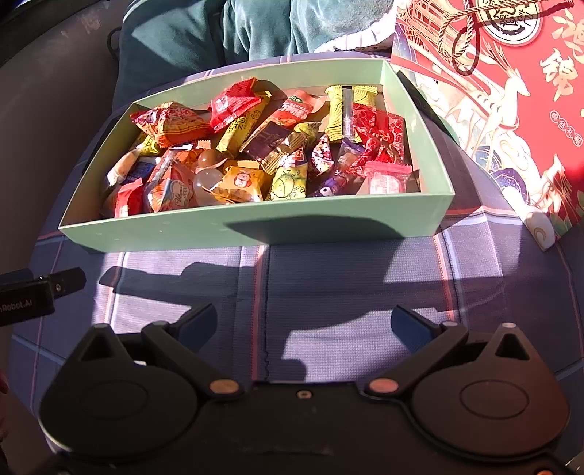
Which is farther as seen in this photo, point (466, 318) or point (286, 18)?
point (286, 18)

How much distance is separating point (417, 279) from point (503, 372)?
15.5 cm

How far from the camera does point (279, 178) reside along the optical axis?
9.22 inches

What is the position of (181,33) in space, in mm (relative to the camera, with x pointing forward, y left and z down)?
(434, 276, -467)

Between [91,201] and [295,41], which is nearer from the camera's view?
[91,201]

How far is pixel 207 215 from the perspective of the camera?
0.628 feet

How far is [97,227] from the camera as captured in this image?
0.665 ft

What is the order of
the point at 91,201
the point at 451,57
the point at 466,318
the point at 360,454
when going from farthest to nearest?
1. the point at 91,201
2. the point at 451,57
3. the point at 466,318
4. the point at 360,454

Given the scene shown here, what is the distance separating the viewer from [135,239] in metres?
0.222

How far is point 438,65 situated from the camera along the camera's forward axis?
0.238 metres

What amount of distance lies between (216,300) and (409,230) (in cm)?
16.7

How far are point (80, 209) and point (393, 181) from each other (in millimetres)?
339

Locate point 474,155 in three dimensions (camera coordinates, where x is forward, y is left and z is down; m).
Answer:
(0.253, -0.194, -0.096)

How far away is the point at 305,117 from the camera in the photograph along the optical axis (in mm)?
305

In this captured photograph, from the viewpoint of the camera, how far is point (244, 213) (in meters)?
0.190

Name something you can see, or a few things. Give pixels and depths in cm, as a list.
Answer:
- glossy red gift box [511,91]: 16.7 cm

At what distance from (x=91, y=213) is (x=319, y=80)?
34.0 centimetres

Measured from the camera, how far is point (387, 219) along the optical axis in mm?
196
